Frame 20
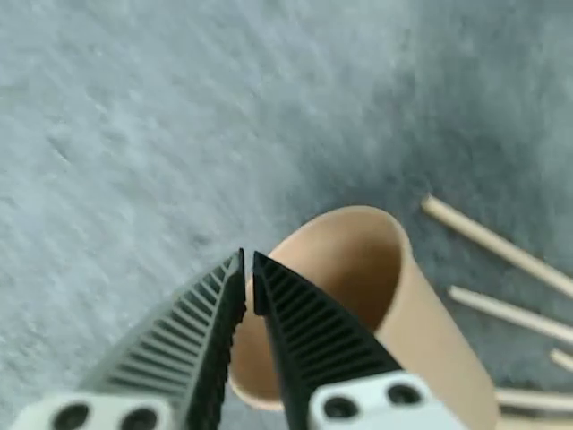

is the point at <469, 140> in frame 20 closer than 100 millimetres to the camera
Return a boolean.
False
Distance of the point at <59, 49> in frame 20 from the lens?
136 millimetres
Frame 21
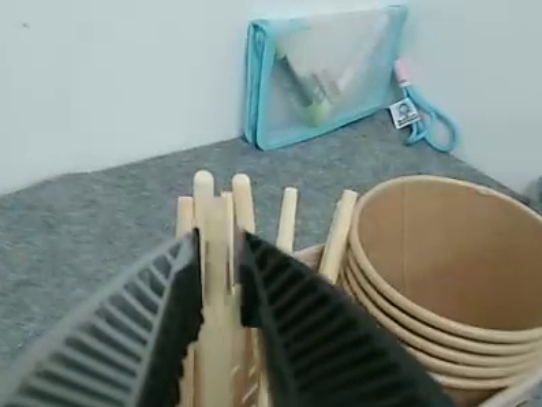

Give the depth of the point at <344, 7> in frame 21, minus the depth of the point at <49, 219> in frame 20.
433 millimetres
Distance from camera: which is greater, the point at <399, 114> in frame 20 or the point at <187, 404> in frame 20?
The point at <399, 114> in frame 20
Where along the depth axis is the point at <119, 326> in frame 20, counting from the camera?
177 millimetres
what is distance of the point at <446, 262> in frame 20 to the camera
161 millimetres
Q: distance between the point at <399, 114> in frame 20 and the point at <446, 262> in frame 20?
64 millimetres
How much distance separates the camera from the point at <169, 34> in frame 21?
481 millimetres
